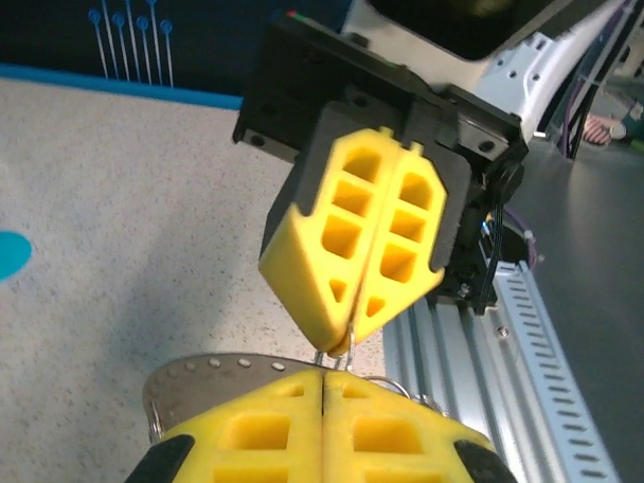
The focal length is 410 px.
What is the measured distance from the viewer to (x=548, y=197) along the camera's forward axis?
568 mm

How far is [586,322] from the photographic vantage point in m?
0.403

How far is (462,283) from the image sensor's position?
0.405 m

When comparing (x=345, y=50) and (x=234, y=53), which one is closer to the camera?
(x=345, y=50)

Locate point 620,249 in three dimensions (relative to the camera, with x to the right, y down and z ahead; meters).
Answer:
(0.362, 0.010, 0.500)

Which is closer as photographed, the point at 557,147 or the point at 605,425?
the point at 605,425

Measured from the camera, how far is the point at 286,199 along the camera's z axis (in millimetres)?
123

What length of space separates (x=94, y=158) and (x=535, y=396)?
0.536 meters

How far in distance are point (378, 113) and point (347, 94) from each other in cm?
1.1

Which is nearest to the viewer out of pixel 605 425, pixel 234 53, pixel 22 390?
pixel 22 390

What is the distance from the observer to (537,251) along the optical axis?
475 millimetres

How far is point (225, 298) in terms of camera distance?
0.370 metres

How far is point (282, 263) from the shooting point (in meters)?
0.119

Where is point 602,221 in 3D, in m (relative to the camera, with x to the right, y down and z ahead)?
(0.368, -0.026, 0.540)

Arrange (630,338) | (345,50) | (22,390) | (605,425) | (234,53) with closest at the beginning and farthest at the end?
(345,50), (22,390), (605,425), (630,338), (234,53)

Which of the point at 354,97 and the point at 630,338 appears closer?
the point at 354,97

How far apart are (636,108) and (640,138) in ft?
0.181

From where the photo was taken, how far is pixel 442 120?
13.6 centimetres

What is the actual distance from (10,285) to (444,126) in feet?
1.260

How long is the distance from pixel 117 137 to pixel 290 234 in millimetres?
527

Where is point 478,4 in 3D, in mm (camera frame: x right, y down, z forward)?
(41, -62, 108)

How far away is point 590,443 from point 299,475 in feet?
1.152

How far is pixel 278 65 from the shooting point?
0.444 feet
